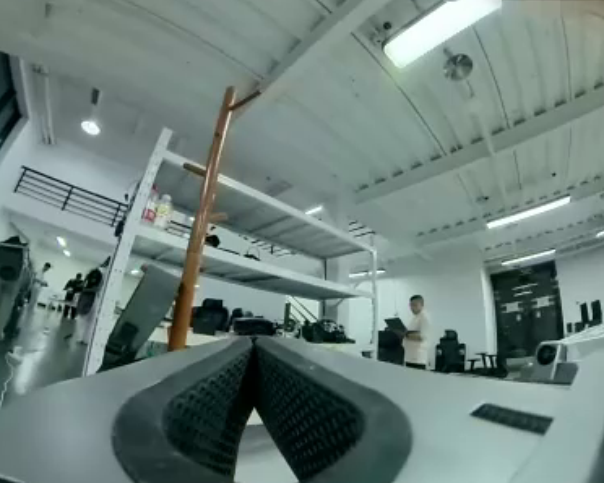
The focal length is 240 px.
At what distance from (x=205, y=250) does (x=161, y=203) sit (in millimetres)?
310

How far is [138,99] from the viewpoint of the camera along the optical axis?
1.529 metres

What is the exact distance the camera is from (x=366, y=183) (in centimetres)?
317.2

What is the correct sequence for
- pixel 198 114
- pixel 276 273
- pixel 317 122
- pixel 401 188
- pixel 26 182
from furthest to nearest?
pixel 26 182 > pixel 401 188 > pixel 317 122 > pixel 198 114 > pixel 276 273

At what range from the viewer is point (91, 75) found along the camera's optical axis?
1.204 meters

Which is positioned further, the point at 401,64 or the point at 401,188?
the point at 401,188

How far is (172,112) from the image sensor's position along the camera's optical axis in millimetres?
1713

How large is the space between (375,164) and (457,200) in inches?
63.11

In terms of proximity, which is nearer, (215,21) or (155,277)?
(155,277)

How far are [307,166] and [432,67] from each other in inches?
65.98

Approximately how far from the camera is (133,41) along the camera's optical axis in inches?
48.22

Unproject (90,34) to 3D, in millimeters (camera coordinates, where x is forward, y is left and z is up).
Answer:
(1054, 1557, 1612)

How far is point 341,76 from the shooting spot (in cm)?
172.5

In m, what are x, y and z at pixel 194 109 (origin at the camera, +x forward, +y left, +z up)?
(1.794, 0.900, 1.151)

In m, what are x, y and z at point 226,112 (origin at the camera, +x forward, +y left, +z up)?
(0.562, 0.187, 0.337)

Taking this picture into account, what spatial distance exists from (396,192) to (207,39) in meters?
2.601

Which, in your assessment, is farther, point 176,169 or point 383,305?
point 383,305

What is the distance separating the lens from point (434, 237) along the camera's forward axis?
14.360 ft

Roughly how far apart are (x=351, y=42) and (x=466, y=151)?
1740mm

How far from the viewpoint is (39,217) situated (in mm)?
3969

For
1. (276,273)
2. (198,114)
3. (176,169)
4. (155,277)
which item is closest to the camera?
(155,277)

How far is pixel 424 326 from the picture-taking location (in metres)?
3.286

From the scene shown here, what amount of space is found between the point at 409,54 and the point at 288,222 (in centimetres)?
136.7
